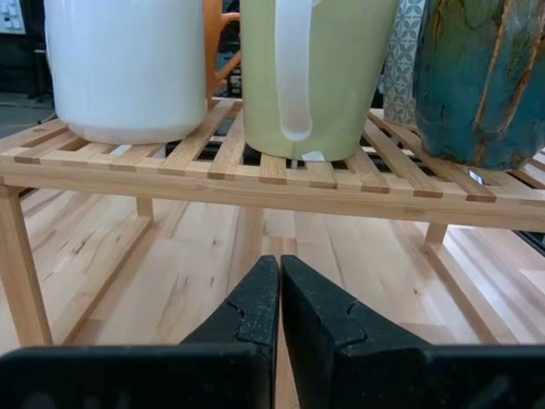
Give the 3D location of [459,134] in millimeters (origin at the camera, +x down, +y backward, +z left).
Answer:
(-42, -231, -113)

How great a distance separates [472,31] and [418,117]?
66 mm

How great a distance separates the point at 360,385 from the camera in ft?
0.17

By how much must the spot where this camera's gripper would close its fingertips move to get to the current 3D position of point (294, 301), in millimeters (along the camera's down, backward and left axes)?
(3, 26, -3)

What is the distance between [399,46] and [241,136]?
175 millimetres

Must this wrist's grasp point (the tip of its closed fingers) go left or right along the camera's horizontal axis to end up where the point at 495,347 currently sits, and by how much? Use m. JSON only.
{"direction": "right", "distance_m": 0.020}

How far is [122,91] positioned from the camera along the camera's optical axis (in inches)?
8.26

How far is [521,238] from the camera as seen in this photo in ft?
1.91

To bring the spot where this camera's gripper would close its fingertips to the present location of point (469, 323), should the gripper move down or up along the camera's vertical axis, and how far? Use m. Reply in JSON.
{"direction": "down", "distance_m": 0.100}

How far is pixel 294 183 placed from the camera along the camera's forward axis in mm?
195

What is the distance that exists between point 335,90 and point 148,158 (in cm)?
11.1

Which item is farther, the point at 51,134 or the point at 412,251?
the point at 412,251

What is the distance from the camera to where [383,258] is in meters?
0.48

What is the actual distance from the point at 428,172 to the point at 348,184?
0.223 feet

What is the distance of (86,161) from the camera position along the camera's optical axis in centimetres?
19.3

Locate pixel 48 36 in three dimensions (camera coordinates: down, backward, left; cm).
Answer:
(-9.8, -20.4, 13.1)

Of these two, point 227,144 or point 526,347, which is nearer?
point 526,347

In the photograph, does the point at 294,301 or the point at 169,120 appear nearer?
the point at 294,301

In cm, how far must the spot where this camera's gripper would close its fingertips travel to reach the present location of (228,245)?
36.8

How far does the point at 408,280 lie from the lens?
442 millimetres

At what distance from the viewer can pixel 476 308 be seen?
40.6cm

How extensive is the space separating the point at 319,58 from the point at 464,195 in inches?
4.10

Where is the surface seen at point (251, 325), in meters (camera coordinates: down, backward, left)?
(0.021, -0.064, 0.004)

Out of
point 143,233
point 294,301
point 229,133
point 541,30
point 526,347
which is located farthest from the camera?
point 143,233

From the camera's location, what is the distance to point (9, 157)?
0.629ft

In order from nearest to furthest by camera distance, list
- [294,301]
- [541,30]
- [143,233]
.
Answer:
1. [294,301]
2. [541,30]
3. [143,233]

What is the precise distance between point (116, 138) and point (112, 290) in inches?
8.07
